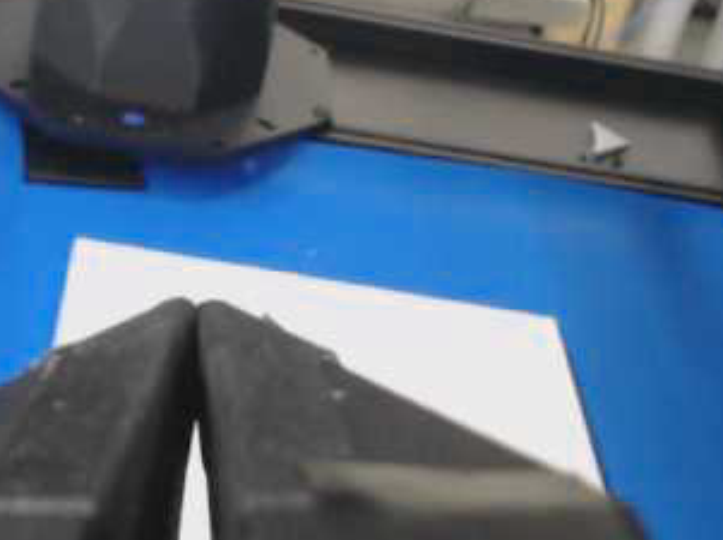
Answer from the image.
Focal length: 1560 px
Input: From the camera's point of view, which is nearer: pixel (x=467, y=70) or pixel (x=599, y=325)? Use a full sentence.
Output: From the camera's viewpoint, the closer of pixel (x=467, y=70) and pixel (x=599, y=325) is pixel (x=599, y=325).
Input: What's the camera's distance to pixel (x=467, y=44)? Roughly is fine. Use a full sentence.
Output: Pixel (x=467, y=44) is at a depth of 36 in.
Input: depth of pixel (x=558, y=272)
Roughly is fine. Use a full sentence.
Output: Relative to the camera, pixel (x=558, y=272) sits at a depth of 30 in.
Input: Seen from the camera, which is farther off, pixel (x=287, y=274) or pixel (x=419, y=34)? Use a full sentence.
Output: Between pixel (x=287, y=274) and pixel (x=419, y=34), the object deeper in the scene is pixel (x=419, y=34).
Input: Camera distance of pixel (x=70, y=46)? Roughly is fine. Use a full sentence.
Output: The camera's distance to pixel (x=70, y=46) comes out to 28 in.
